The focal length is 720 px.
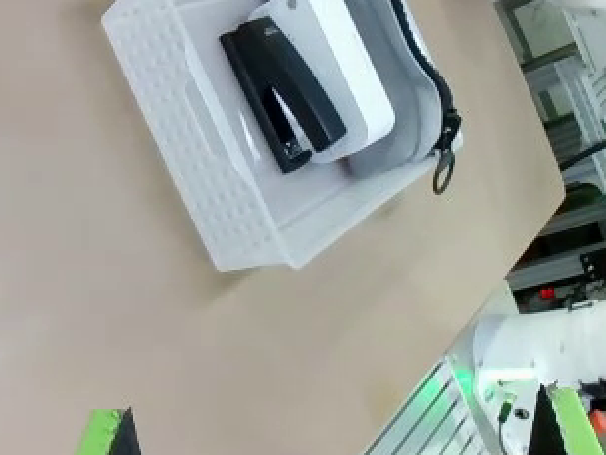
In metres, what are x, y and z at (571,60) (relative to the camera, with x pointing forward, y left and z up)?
(1.750, -0.699, 0.427)

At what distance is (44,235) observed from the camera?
39.8cm

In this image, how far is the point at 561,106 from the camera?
1933 mm

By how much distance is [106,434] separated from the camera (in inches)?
5.04

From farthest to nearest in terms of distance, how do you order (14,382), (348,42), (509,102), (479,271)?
(509,102) > (479,271) > (348,42) > (14,382)

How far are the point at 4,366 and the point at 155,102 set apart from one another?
0.196 meters

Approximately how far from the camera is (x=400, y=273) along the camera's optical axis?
25.66 inches

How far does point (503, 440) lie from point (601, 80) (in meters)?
1.208

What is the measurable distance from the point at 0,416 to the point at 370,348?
32.6 cm

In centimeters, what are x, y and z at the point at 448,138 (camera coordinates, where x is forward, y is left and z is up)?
(59.0, -12.1, 7.4)

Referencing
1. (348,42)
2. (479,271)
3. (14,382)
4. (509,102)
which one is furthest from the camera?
(509,102)

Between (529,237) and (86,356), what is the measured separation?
63.1 centimetres

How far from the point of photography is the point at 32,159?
15.84 inches

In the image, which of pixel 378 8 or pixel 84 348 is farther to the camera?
pixel 378 8

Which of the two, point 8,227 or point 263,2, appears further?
point 263,2

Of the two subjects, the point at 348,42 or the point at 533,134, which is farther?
the point at 533,134

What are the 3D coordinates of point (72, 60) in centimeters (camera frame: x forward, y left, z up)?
(43.7, 14.8, 10.6)

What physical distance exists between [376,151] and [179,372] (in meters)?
0.256

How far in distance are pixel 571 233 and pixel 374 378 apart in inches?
57.06

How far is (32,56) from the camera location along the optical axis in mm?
416

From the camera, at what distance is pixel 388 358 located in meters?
0.612

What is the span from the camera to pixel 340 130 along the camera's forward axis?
1.794 feet

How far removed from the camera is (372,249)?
0.629 meters
